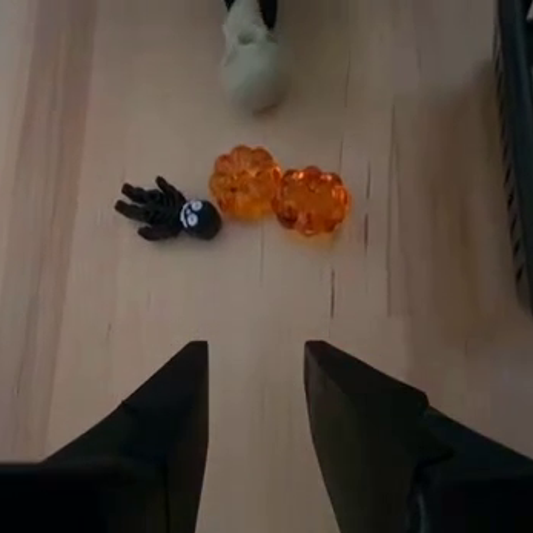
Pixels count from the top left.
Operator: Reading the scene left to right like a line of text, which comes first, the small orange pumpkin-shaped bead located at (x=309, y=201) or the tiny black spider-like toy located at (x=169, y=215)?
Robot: the tiny black spider-like toy
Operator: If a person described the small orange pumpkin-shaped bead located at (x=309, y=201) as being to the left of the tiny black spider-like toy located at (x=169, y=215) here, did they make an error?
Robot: yes
